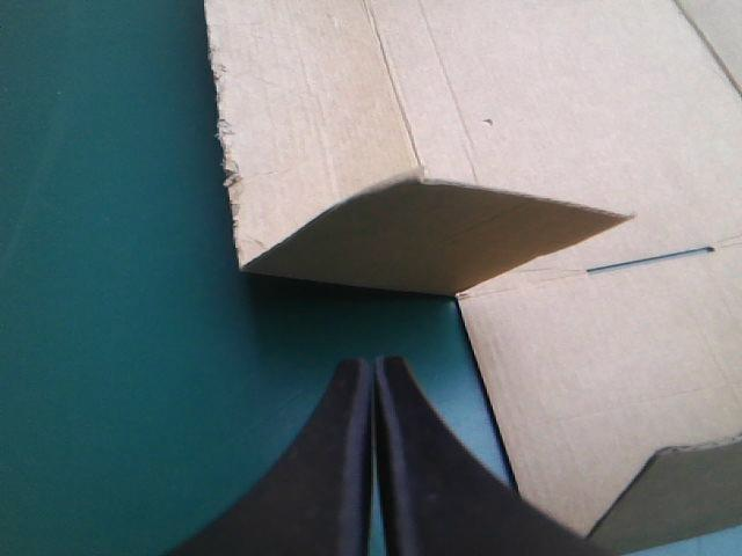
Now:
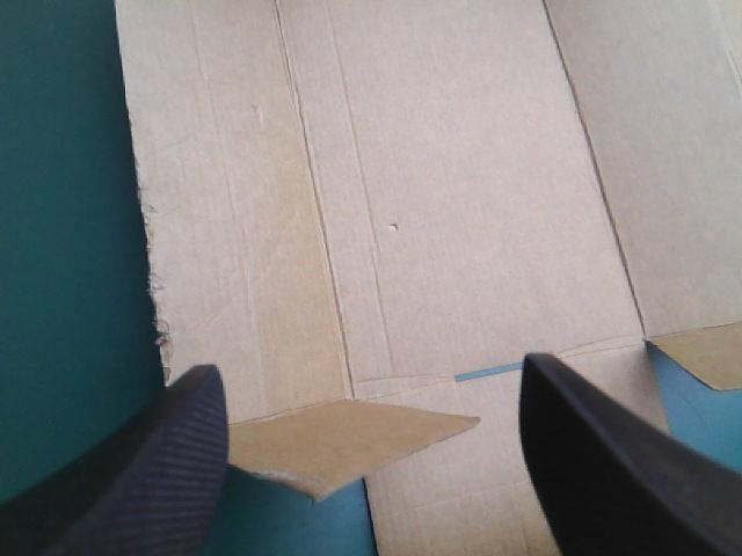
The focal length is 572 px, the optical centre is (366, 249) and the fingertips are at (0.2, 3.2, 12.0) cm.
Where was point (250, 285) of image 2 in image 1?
[329, 151]
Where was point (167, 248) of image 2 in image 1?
[238, 101]
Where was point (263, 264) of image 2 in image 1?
[343, 137]
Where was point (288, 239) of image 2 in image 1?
[369, 123]
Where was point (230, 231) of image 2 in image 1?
[305, 101]
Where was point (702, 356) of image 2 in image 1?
out of view
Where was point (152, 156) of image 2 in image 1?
[225, 29]
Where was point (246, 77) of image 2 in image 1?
out of view
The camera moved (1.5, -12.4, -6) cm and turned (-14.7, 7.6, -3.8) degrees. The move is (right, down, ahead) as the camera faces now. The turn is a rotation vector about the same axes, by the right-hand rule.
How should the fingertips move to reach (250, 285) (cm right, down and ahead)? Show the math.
Same point in image 1: (329, 151)
Lens distortion: small
With the camera's turn undone = (329, 151) rotated by (14.7, -7.6, 3.8) degrees = (257, -19)
Parallax in y = -19 − 285 = -304 px
Pixels from centre = -19 − 249 = -268 px
Depth = (focal length × move down − pixels from centre × move ahead) / parallax = (572 × (-12.4) − (-268) × (-6)) / (-304) = (-7092.8 − 1608) / (-304) = -8700.8 / (-304) = 28.6 cm
Right of the camera = (x − centre x) × depth / focal length = (250 − 366) × 28.6 / 572 = -5.8 cm
Down from the camera = (y − centre y) × depth / focal length = (285 − 249) × 28.6 / 572 = 1.8 cm
Offset = (right, down, depth) − fingertips = (-5.8, 1.8, 28.6) − (0.2, 3.2, 12.0) = (-6.0, -1.4, 16.6) cm
If I closed now, would that point be between the fingertips? no
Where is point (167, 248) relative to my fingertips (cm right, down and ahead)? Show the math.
Same point in image 1: (238, 101)
Lens distortion: small
With the camera's turn undone = (238, 101) rotated by (14.7, -7.6, 3.8) degrees = (152, -94)
Parallax in y = -94 − 248 = -342 px
Pixels from centre = -94 − 249 = -343 px
Depth = (focal length × move down − pixels from centre × move ahead) / parallax = (572 × (-12.4) − (-343) × (-6)) / (-342) = (-7092.8 − 2058) / (-342) = -9150.8 / (-342) = 26.8 cm
Right of the camera = (x − centre x) × depth / focal length = (167 − 366) × 26.8 / 572 = -9.3 cm
Down from the camera = (y − centre y) × depth / focal length = (248 − 249) × 26.8 / 572 = 0.0 cm
Offset = (right, down, depth) − fingertips = (-9.3, 0.0, 26.8) − (0.2, 3.2, 12.0) = (-9.5, -3.2, 14.8) cm
If I closed now, would that point be between the fingertips? no
